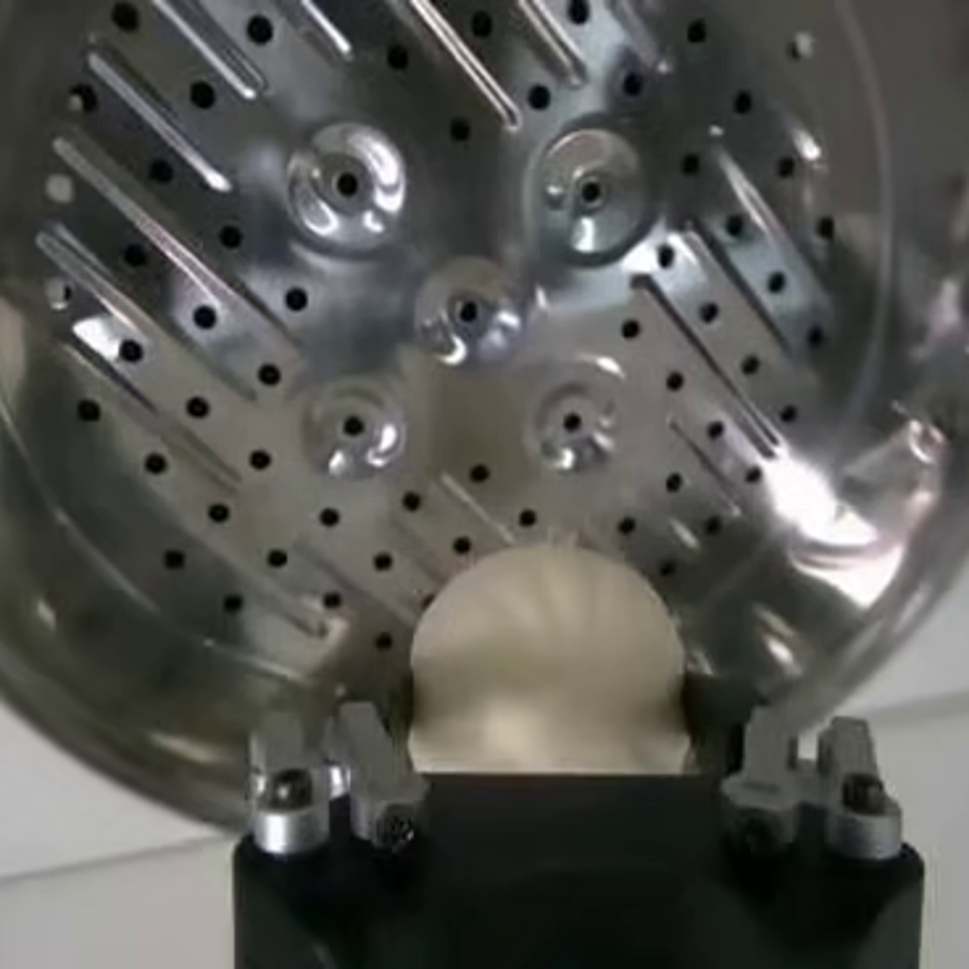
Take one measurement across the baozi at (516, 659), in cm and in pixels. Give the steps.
Physical size ≈ 7.4 cm
Endpoints: (411, 663), (683, 654)
Size in pixels = sqrt((683 - 411)^2 + (663 - 654)^2) = 272 px
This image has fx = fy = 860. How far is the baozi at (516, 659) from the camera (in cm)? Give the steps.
Distance = focal length * physical size / size in pixels = 860 * 7.4 / 272 = 23.4 cm
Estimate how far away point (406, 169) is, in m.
0.250
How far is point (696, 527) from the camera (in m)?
0.310
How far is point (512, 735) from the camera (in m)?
0.224
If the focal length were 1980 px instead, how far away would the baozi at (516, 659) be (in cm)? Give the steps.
Distance = focal length * physical size / size in pixels = 1980 * 7.4 / 272 = 53.9 cm
